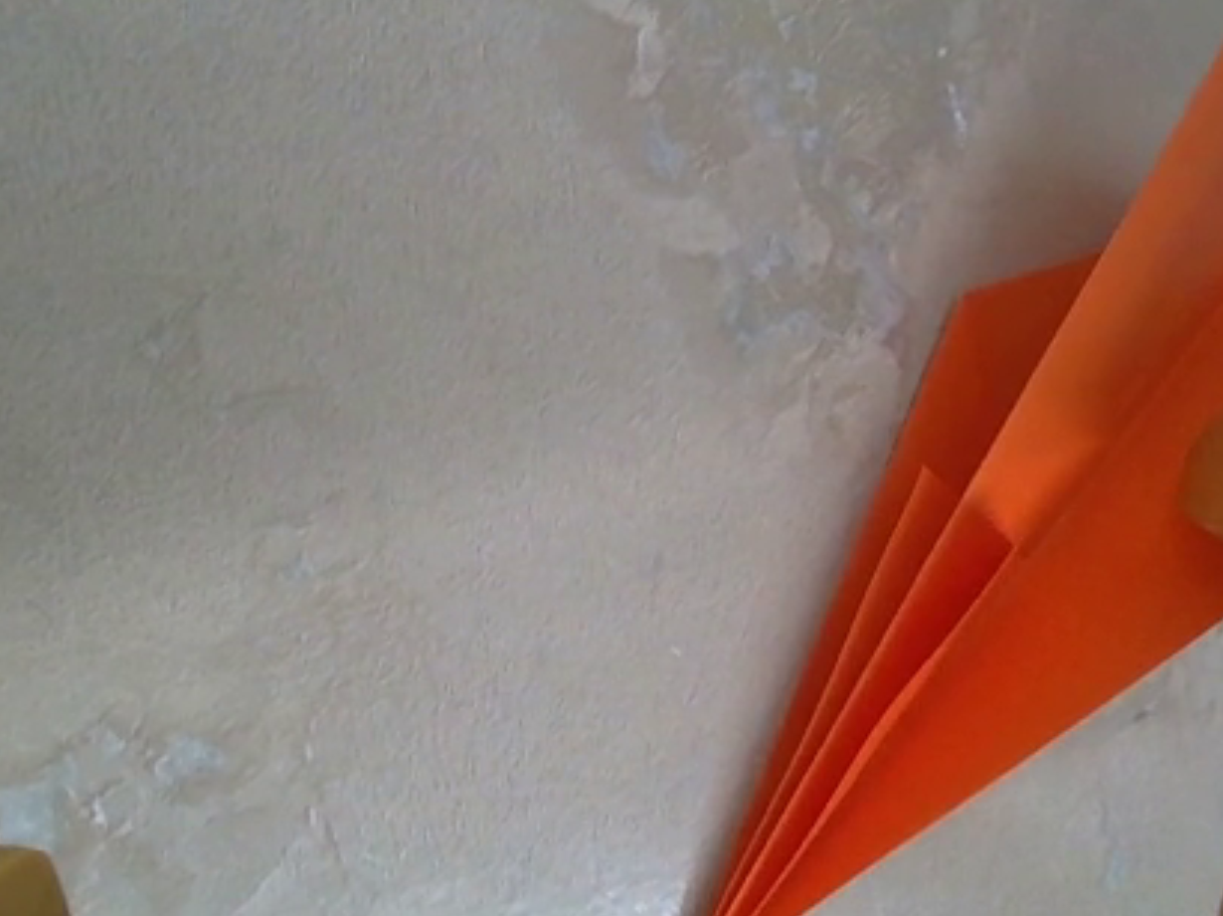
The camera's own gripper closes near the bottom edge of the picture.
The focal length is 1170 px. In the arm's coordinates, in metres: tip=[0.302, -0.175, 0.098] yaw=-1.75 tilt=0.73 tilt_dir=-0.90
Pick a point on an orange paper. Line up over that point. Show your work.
Orange paper: at (1030, 571)
Spot straight below the gripper: (339, 735)
Gap right in the image ≈ 0.128 m
Gap up in the image ≈ 0.022 m
Image right, in the arm's axes = (cos(yaw), sin(yaw)) = (cos(-1.75), sin(-1.75)) = (-0.178, -0.984)
Image up, in the arm's axes = (-sin(yaw), cos(yaw)) = (0.984, -0.178)
Move = gap right * image right + gap up * image up = 0.128 * (-0.178, -0.984) + 0.022 * (0.984, -0.178) = (-0.001, -0.130) m
New position = tip + move = (0.302, -0.175) + (-0.001, -0.130) = (0.301, -0.305) m
Distance to move = sqrt((-0.001)^2 + (-0.130)^2) = 0.130 m
Already lined up (within 0.02 m)? 0.130 >= 0.02, so no
